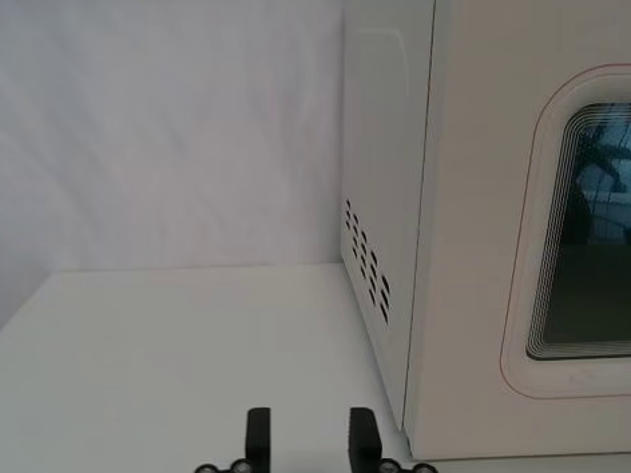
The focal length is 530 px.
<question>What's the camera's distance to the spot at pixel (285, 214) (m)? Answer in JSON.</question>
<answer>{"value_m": 0.543}</answer>
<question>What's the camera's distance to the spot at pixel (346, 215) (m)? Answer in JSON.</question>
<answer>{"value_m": 0.504}</answer>
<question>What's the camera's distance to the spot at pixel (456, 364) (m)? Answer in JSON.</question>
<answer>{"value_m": 0.258}</answer>
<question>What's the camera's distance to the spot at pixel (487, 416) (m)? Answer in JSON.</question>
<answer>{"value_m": 0.273}</answer>
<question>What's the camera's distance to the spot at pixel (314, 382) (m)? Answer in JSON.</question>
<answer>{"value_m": 0.364}</answer>
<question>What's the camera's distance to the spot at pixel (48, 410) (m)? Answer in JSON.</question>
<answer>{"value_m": 0.331}</answer>
